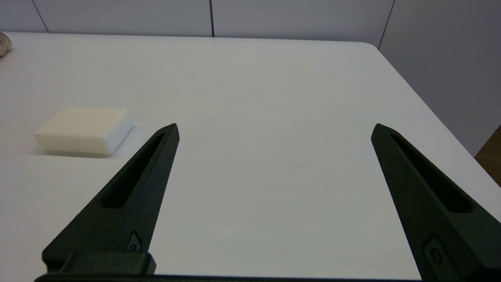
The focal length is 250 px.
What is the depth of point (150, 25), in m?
0.594
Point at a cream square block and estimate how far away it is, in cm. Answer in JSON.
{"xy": [83, 129], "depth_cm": 31.3}
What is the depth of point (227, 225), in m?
0.257
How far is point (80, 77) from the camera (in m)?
0.470
